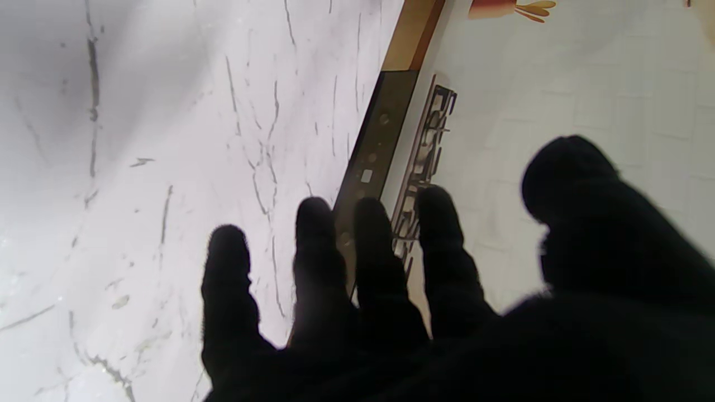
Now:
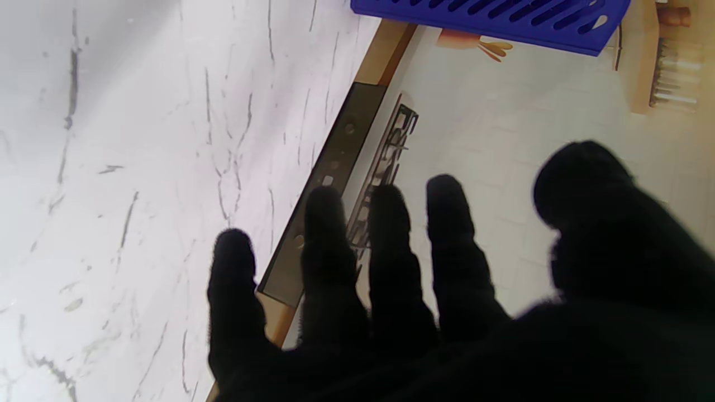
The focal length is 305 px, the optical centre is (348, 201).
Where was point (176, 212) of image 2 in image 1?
[213, 207]
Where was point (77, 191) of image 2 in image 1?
[111, 185]
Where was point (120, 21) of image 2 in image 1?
[133, 7]
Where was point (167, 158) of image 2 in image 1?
[198, 151]
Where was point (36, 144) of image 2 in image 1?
[63, 137]
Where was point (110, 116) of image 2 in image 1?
[135, 107]
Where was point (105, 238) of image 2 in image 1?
[145, 234]
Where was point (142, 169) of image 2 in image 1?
[174, 162]
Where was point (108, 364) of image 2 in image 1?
[162, 361]
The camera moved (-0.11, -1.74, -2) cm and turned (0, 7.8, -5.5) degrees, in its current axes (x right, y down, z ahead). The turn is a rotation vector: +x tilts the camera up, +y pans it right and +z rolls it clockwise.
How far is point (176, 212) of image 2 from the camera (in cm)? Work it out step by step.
In image 1: (213, 207)
Lens distortion: small
Corrected for the turn = (213, 207) rotated by (0, -7.8, 5.5) degrees = (160, 191)
Parallax in y = 191 - 212 = -21 px
Pixels from centre = 191 - 201 = -10 px
Depth = (focal length * move down - pixels from centre * move ahead) / parallax = (305 * (-1.74) - (-10) * (-2)) / (-21) = (-530.7 - 20) / (-21) = -550.7 / (-21) = 26.2 cm
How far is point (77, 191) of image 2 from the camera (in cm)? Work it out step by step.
In image 1: (111, 185)
Lens distortion: small
Corrected for the turn = (111, 185) rotated by (0, -7.8, 5.5) degrees = (39, 155)
Parallax in x = 39 - 77 = -38 px
Pixels from centre = 39 - 348 = -309 px
Depth = (focal length * move right - pixels from centre * move ahead) / parallax = (305 * (-0.11) - (-309) * (-2)) / (-38) = (-33.55 - 618) / (-38) = -651.55 / (-38) = 17.1 cm
